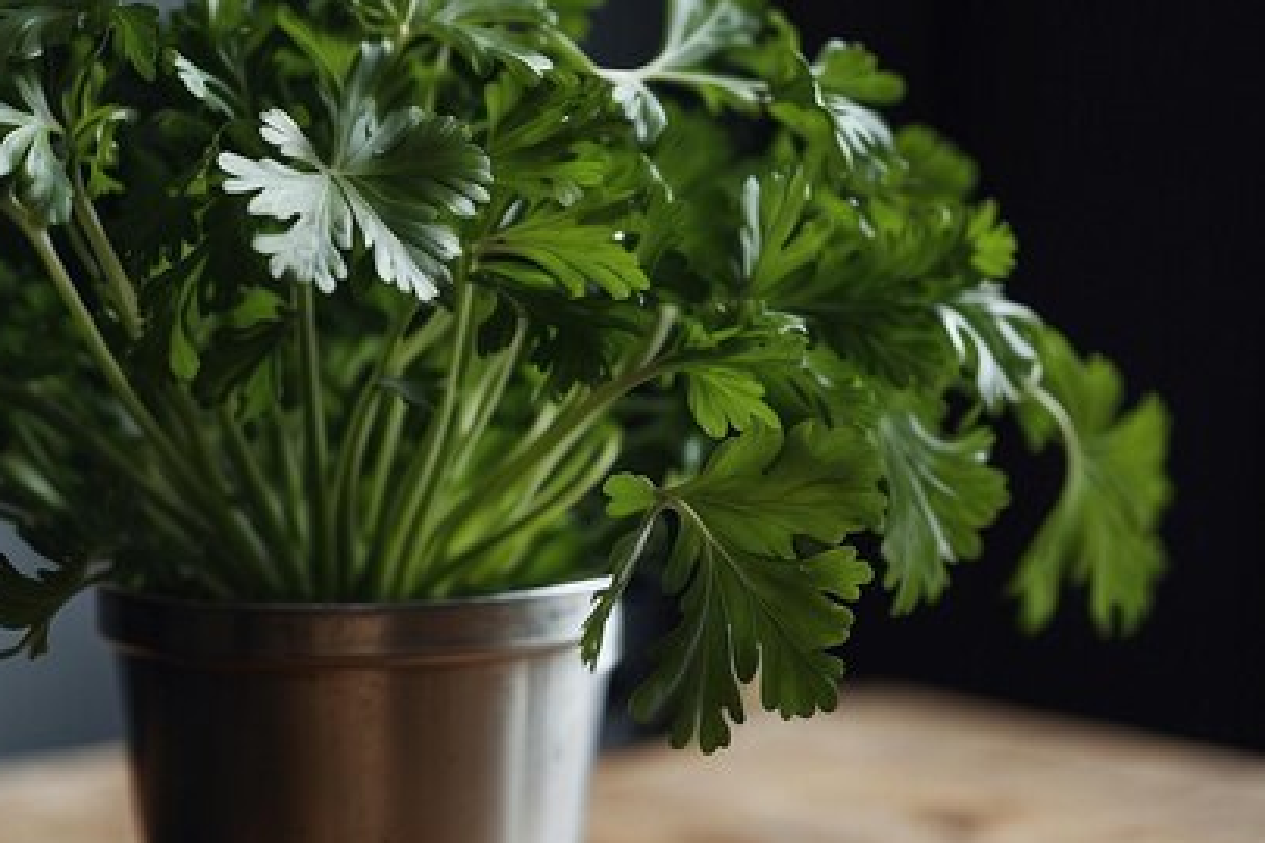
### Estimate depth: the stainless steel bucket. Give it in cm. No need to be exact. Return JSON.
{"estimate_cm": 92}

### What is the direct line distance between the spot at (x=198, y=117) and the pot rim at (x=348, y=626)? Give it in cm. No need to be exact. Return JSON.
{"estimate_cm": 13}

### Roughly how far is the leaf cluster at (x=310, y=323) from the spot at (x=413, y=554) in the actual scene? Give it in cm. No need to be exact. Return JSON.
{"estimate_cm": 7}

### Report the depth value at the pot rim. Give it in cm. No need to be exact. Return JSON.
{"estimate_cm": 91}

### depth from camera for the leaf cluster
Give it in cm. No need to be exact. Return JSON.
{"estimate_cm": 90}

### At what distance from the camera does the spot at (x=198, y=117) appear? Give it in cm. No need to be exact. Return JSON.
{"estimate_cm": 88}

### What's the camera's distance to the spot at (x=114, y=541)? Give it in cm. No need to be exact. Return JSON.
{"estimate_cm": 93}

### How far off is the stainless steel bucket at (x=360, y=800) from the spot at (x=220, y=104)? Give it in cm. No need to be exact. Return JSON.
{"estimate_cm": 18}

